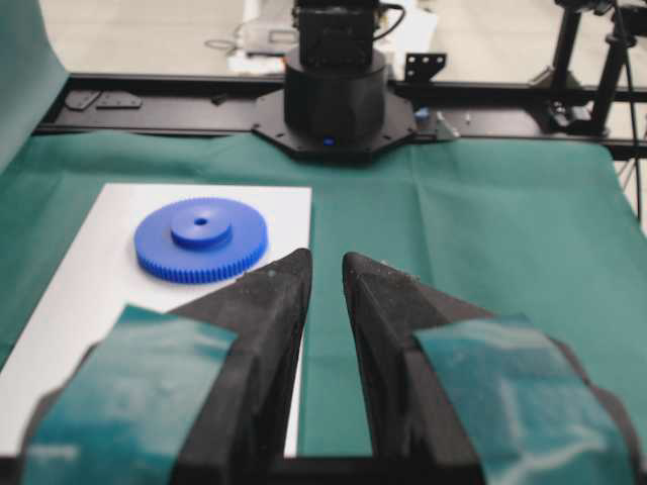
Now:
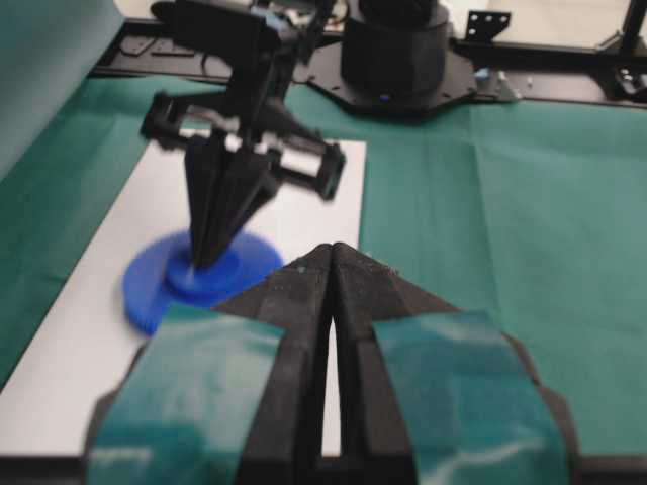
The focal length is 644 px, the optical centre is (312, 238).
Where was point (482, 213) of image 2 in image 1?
[427, 252]
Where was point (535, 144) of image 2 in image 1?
[475, 181]
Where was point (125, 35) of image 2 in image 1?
[70, 91]
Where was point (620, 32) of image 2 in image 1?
[550, 67]
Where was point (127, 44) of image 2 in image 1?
[72, 100]
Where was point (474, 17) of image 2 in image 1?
[412, 59]
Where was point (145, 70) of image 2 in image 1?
[90, 125]
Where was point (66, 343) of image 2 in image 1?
[14, 412]
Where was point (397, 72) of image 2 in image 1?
[339, 117]
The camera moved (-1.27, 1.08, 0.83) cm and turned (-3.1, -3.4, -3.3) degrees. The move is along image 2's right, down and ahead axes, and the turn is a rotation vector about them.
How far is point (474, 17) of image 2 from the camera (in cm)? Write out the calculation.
In image 1: (412, 59)
Lens distortion: small
With the camera's turn undone = (412, 59) rotated by (3.1, 3.4, 3.3) degrees = (465, 26)
Shift in x = 465 - 474 = -9 px, too small to triangulate
Depth by eye: about 91.0 cm
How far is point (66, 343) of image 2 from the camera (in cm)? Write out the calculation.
In image 1: (14, 412)
Lens distortion: small
With the camera's turn undone = (14, 412) rotated by (3.1, 3.4, 3.3) degrees = (54, 356)
Shift in y = 356 - 343 = 13 px
Pixels from centre = 356 - 238 = 118 px
Depth = (focal length * move down - pixels from centre * move ahead) / shift = (644 * 1.08 - 118 * 0.83) / 13 = (695.52 - 97.94) / 13 = 597.58 / 13 = 46.0 cm
